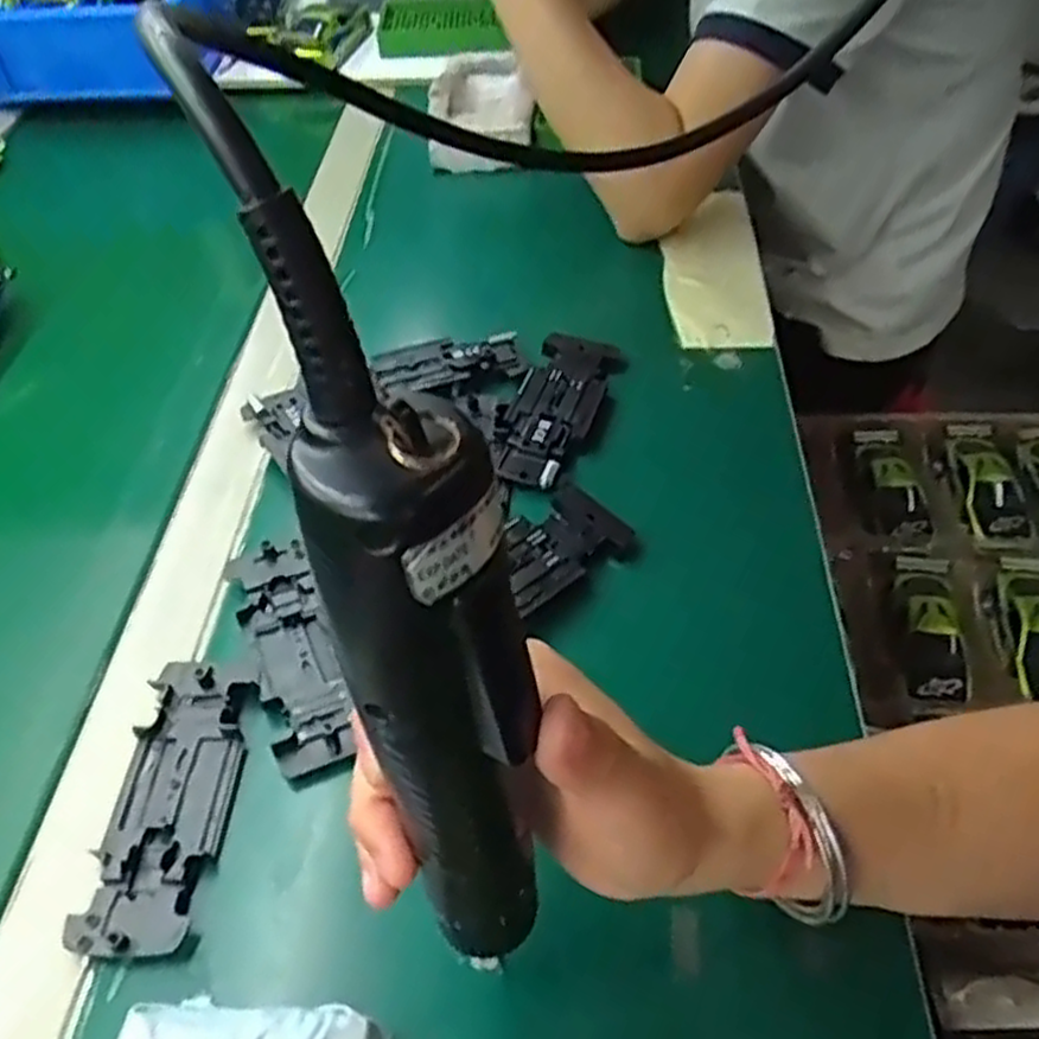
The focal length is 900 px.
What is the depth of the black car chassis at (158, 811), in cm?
37.1
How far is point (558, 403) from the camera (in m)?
0.513
